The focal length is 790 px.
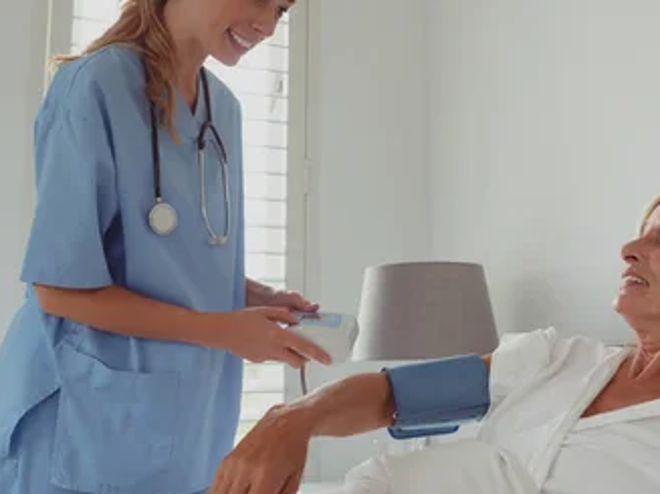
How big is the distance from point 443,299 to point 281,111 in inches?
38.1

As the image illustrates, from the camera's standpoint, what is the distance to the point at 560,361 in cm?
115

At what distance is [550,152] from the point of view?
1955 mm

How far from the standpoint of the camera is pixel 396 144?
266 cm

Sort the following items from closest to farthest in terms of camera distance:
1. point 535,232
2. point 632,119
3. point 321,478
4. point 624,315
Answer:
point 624,315
point 632,119
point 535,232
point 321,478

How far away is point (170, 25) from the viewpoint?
139 cm

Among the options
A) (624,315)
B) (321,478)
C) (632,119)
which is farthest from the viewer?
(321,478)

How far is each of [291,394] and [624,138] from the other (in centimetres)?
126

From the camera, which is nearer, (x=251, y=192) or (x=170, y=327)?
(x=170, y=327)

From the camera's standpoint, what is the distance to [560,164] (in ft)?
6.25

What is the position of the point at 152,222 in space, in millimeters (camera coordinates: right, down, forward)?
(-269, -37, 1238)

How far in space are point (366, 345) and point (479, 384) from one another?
0.81 m

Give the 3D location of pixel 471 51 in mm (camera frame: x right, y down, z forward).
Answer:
(435, -600, 2405)

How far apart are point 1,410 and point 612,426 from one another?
859 mm

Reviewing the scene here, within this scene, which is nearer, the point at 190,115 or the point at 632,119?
the point at 190,115

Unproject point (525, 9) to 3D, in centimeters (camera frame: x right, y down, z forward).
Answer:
(53, -64, 211)

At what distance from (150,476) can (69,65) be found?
2.10 ft

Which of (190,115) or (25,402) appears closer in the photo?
(25,402)

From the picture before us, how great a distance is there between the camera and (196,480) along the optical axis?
1239 mm

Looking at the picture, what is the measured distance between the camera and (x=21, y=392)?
1.17 m

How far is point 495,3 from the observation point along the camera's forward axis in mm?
2275

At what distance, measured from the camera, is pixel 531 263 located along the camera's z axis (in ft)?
6.64

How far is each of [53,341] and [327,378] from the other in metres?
1.39
